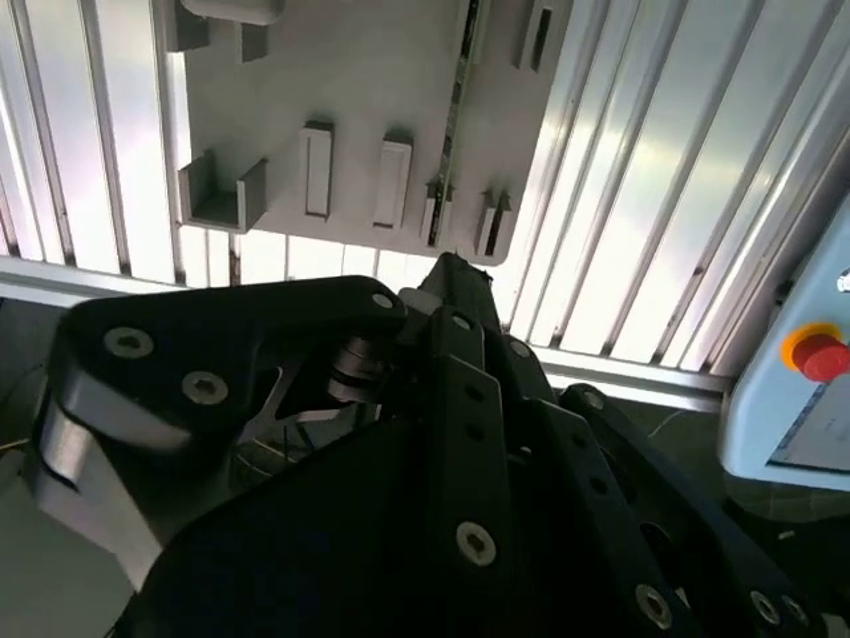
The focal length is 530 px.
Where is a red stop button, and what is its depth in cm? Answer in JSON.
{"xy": [821, 358], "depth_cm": 32.1}
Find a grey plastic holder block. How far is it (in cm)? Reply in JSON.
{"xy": [210, 206], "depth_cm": 32.0}
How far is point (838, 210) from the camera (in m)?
0.30
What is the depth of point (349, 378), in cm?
11.0
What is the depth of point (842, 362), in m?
0.32
